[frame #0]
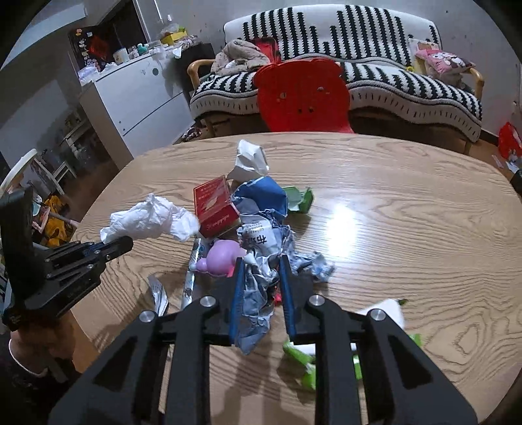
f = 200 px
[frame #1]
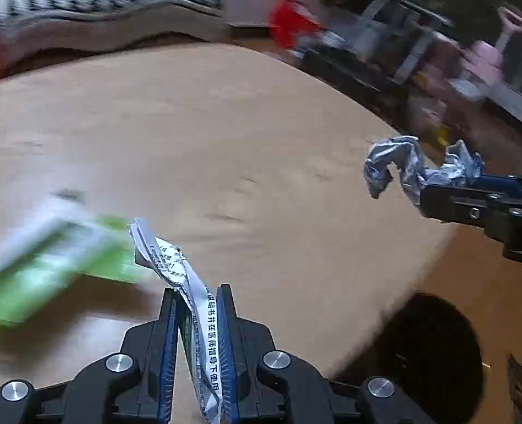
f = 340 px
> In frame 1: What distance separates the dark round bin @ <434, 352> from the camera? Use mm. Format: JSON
{"answer_mm": 546}
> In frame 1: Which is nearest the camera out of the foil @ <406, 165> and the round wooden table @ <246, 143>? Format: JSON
{"answer": "foil"}
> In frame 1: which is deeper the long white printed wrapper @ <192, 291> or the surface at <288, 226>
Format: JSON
{"answer": "surface at <288, 226>"}
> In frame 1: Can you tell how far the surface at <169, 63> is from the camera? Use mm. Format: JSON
{"answer_mm": 482}
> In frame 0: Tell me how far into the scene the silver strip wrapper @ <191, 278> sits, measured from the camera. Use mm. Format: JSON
{"answer_mm": 208}
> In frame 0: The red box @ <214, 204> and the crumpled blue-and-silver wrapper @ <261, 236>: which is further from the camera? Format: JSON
{"answer": "red box"}
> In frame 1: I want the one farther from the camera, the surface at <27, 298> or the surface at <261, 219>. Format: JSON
{"answer": "surface at <261, 219>"}
